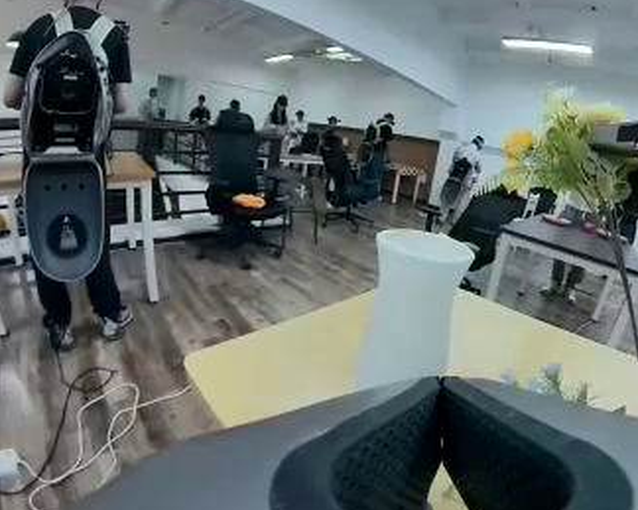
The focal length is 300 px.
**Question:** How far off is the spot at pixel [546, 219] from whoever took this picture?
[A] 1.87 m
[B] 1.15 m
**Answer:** A

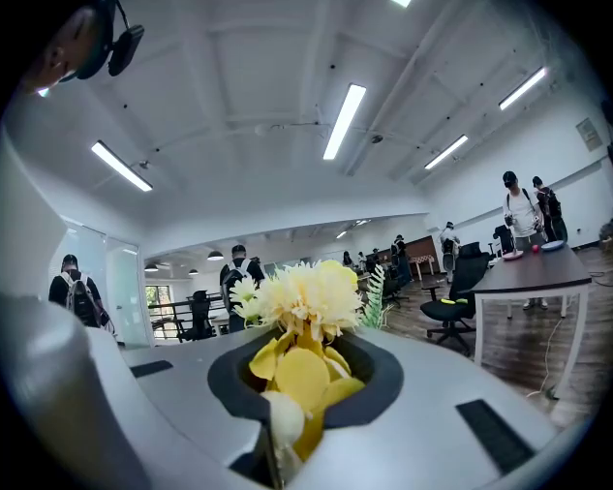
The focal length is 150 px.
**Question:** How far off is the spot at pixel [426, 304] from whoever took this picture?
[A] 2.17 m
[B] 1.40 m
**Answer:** B

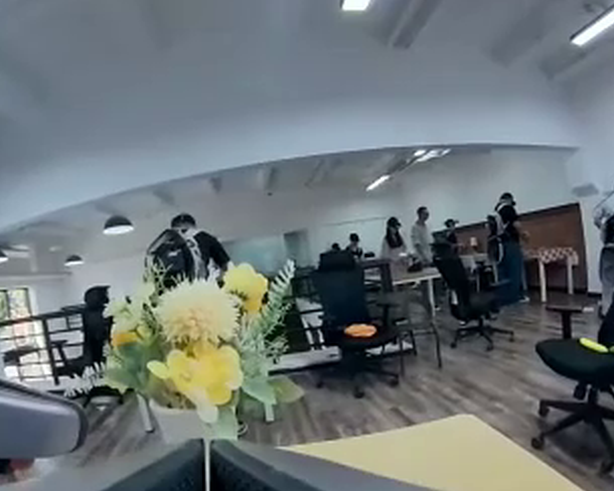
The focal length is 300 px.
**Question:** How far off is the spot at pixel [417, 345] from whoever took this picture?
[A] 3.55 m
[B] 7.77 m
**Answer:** A

